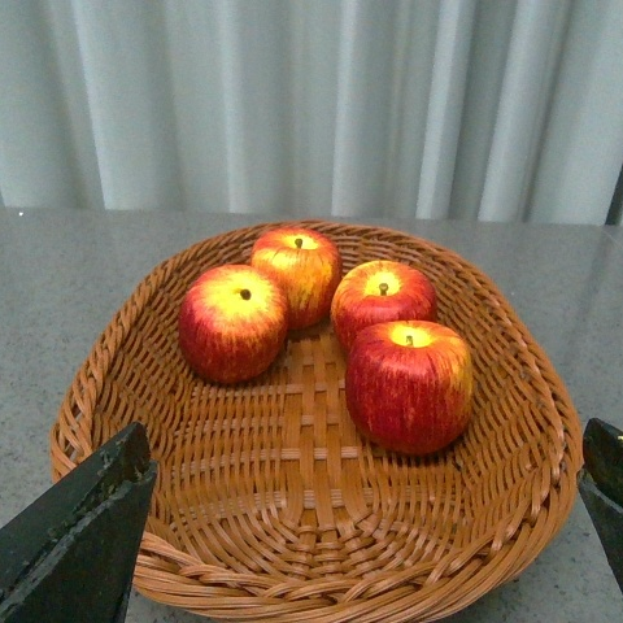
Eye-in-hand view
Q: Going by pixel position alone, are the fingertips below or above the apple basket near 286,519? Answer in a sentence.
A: The fingertips appear above the apple basket near 286,519 in the frame.
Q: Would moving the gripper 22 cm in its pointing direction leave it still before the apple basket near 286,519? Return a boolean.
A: False
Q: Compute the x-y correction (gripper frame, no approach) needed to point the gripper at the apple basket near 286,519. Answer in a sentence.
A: 2.0 cm left and 13.8 cm down should do it.
